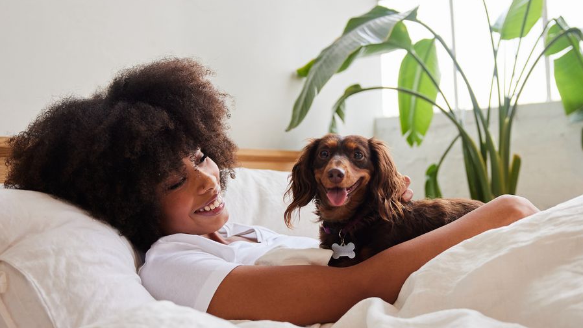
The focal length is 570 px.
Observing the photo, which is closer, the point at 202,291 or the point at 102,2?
the point at 202,291

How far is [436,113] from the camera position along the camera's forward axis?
3854 mm

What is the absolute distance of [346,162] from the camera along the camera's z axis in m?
1.36

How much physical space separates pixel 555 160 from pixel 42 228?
10.5 feet

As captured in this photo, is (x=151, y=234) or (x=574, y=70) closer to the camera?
(x=151, y=234)

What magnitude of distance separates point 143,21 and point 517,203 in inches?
63.5

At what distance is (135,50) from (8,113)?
608mm

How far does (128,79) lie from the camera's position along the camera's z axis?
59.1 inches

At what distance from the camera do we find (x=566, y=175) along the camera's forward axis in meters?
3.46

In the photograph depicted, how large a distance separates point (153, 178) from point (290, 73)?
2.02 metres

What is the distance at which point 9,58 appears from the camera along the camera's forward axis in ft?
5.67

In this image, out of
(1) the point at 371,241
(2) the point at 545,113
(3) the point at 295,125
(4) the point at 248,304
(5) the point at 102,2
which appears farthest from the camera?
(2) the point at 545,113

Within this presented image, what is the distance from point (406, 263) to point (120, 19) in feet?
4.98

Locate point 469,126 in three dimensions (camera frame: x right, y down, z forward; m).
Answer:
(1.18, -0.24, 3.72)

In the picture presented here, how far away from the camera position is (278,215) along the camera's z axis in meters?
2.06

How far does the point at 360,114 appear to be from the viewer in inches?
155

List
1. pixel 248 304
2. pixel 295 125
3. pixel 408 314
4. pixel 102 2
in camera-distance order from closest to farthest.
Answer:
pixel 408 314 < pixel 248 304 < pixel 102 2 < pixel 295 125

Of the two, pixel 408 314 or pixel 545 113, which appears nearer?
pixel 408 314

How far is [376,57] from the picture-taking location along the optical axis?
14.0 ft

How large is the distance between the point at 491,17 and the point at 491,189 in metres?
1.47

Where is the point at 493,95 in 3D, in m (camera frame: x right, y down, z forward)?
(1.37, -0.46, 3.81)

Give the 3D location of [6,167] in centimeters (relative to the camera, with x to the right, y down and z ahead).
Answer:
(-78, 1, 158)

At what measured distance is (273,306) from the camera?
1.12m
